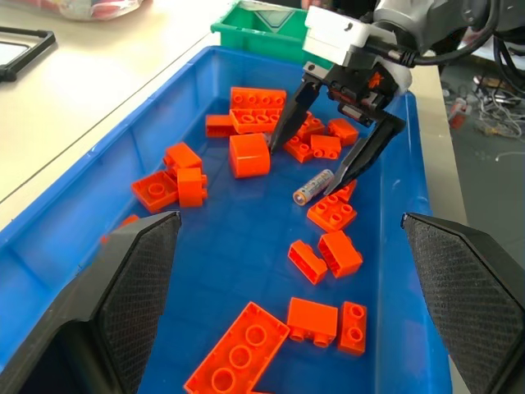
Camera directions only: what left/right, up/down and forward/back move takes the battery @ (x=317, y=184) to the orange brick @ (x=312, y=320)?
A: 0.7 inches left, 3.3 inches up, 3.3 inches back
B: 0.7 inches left, 3.3 inches down, 3.3 inches back
-> B
Is the orange brick @ (x=312, y=320) too wide to be grasped by fingers that can open only to 0.6 inches?
A: Yes
B: No
-> A
